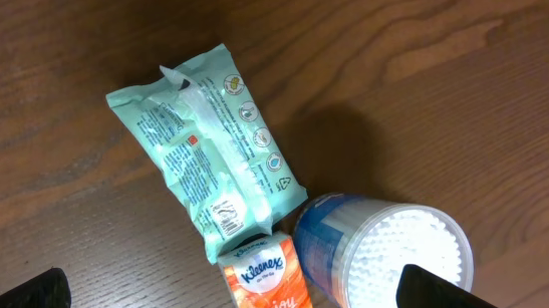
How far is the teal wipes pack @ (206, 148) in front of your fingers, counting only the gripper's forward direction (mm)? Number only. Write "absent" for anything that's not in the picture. 125
